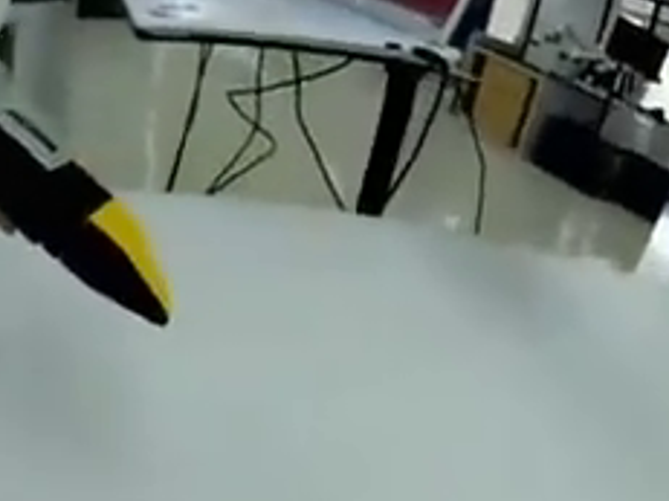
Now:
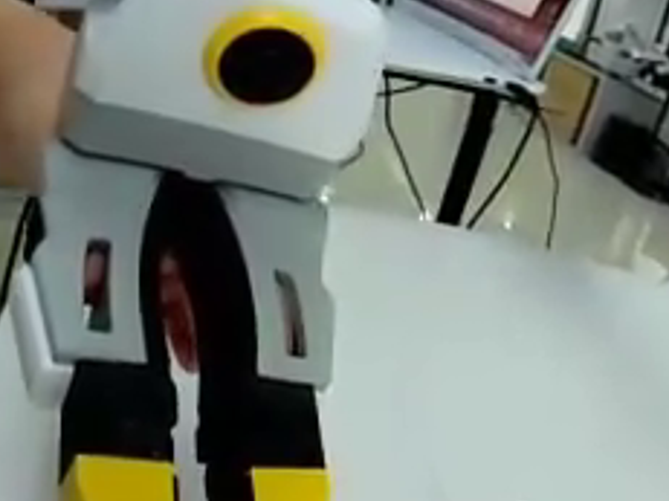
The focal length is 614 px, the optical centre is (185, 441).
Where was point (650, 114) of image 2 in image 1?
[591, 113]
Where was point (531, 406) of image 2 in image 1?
[444, 409]
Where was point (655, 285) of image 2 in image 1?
[596, 272]
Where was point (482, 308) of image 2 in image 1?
[386, 298]
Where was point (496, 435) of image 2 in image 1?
[396, 448]
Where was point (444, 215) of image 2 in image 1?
[363, 207]
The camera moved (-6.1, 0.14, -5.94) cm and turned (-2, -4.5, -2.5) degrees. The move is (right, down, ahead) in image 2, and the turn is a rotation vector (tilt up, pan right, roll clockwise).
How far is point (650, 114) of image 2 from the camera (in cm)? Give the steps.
In image 1: (591, 113)
Lens distortion: too large to triangulate
Estimated depth ≈ 310.9 cm
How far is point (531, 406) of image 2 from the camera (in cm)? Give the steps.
In image 1: (444, 409)
Lens distortion: too large to triangulate
Estimated depth ≈ 34.4 cm
